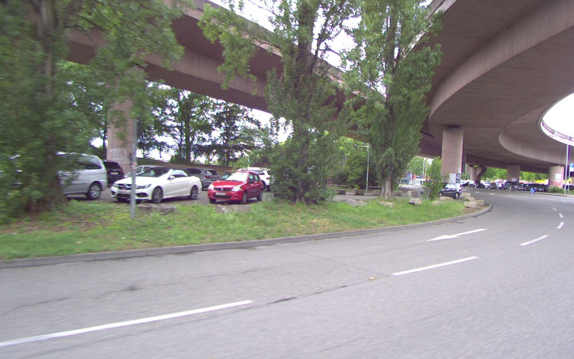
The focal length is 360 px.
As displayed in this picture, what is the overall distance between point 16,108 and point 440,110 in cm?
3463

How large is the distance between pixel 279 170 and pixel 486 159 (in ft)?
258

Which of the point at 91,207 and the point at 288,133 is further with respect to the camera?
the point at 288,133

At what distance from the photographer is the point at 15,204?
28.5ft

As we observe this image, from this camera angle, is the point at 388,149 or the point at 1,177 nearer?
the point at 1,177

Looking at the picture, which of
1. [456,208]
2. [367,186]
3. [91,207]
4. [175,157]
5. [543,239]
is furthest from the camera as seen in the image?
[367,186]

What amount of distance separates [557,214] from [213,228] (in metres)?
18.3

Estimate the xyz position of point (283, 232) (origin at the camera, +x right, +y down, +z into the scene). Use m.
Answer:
(-0.09, 1.38, 9.73)

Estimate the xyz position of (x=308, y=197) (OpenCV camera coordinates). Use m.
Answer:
(0.85, 0.70, 14.61)

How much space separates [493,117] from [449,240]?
31426mm

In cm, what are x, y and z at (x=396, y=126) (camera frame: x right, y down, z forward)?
(638, -300, 2121)

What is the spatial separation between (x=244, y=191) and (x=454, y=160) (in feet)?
102

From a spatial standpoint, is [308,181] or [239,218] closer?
[239,218]

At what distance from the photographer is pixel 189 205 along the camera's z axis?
471 inches

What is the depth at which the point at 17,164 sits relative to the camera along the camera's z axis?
29.1 ft

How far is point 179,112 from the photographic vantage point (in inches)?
1462

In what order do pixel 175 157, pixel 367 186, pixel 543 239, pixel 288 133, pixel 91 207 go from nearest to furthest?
pixel 91 207 → pixel 543 239 → pixel 288 133 → pixel 175 157 → pixel 367 186

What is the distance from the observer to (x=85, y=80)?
824 centimetres

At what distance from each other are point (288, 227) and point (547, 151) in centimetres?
6641

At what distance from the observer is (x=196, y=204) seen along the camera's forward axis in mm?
12178

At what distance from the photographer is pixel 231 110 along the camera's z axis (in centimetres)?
4247

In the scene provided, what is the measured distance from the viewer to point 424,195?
78.8 ft

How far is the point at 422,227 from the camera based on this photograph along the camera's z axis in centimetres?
1244
